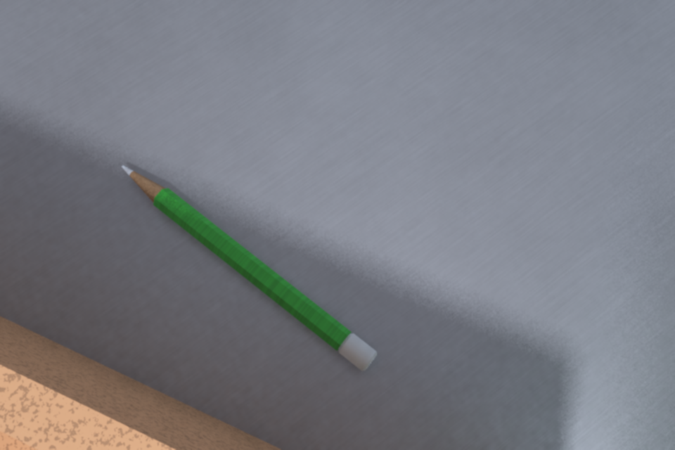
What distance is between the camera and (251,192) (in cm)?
29.9

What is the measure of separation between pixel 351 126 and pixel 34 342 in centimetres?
16.0

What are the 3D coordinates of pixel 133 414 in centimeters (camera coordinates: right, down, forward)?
(-5.5, 5.1, 18.0)

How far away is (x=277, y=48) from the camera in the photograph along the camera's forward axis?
1.045 feet

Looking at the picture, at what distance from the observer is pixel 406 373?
10.90 inches

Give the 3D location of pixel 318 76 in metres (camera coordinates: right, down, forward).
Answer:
(-0.009, -0.070, 0.314)

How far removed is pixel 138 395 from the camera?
22.8 cm

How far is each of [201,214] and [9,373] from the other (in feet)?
0.453

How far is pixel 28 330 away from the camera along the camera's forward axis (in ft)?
0.912

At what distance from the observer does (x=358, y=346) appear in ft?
0.887

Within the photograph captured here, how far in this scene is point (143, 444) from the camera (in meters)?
0.156

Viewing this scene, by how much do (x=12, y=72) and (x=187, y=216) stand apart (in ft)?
0.384

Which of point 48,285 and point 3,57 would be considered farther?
point 3,57

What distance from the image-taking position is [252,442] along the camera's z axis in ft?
0.804

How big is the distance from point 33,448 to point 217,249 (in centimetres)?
10.7

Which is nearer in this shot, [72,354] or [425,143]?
[72,354]

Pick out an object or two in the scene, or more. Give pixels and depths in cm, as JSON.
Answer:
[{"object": "pencil", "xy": [257, 273], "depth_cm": 28.0}]

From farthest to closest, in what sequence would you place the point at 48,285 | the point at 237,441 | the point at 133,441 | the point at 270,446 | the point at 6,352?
the point at 48,285
the point at 270,446
the point at 237,441
the point at 6,352
the point at 133,441
